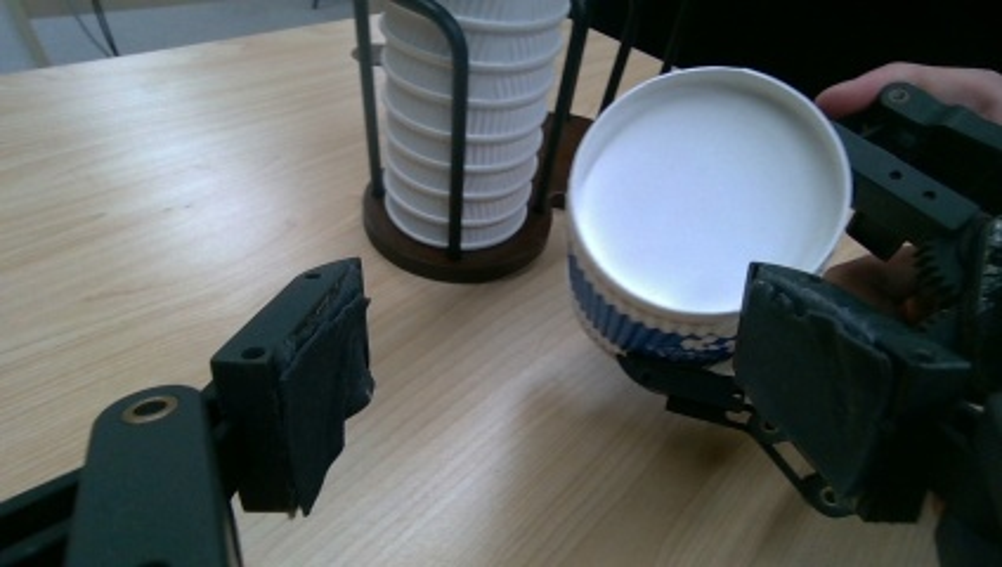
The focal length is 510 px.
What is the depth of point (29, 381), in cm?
19.6
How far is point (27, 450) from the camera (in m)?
0.178
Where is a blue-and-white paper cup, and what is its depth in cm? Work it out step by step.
Position in the image: (712, 192)
Opposite edges: (708, 67), (708, 362)
Span in pixels = 362 − 67 = 295 px
True span ≈ 8.7 cm
Depth = focal length × true span ÷ span in pixels = 510 × 8.7 ÷ 295 = 15.0 cm
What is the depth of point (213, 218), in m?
0.274
